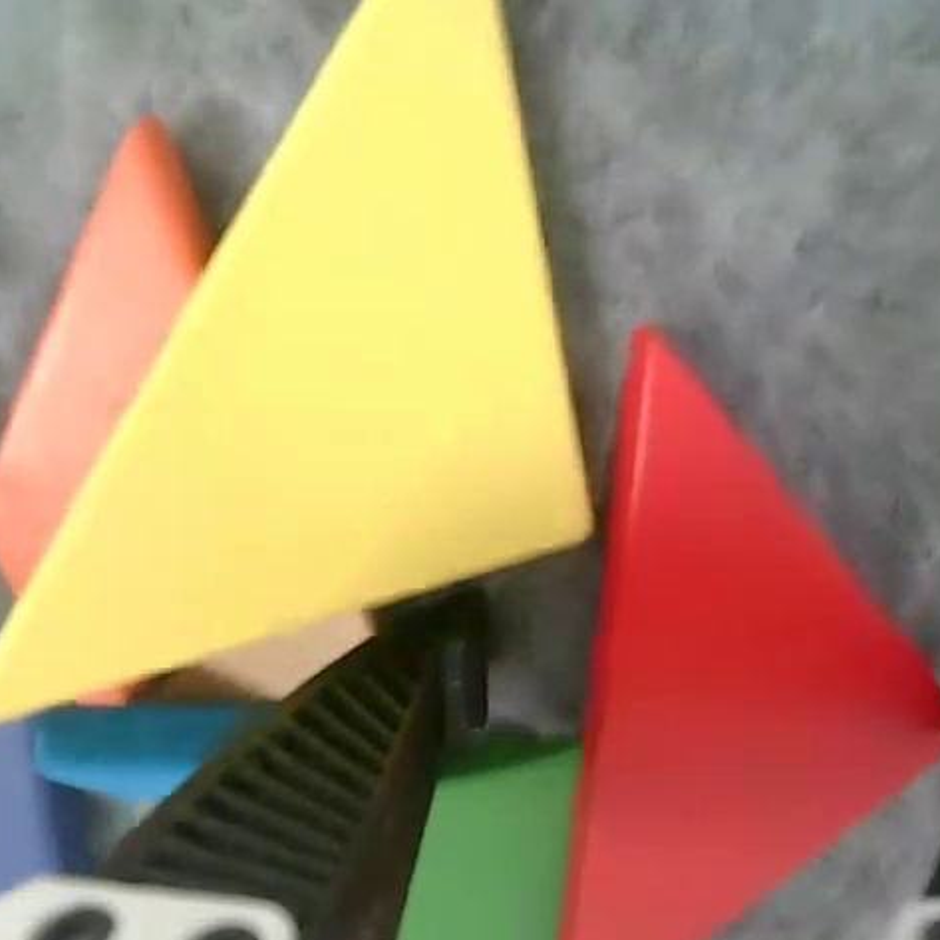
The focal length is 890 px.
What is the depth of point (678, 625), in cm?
10.5
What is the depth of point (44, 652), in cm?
8.9
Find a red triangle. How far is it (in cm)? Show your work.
Position in the image: (710, 599)
Endpoints: (593, 639), (932, 676)
Apparent size = sqrt((932 - 593)^2 + (676 - 639)^2) = 341 px
Real size: about 4.3 cm
Distance = focal length * real size / apparent size = 890 * 4.3 / 341 = 11.2 cm
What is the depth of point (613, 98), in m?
0.092
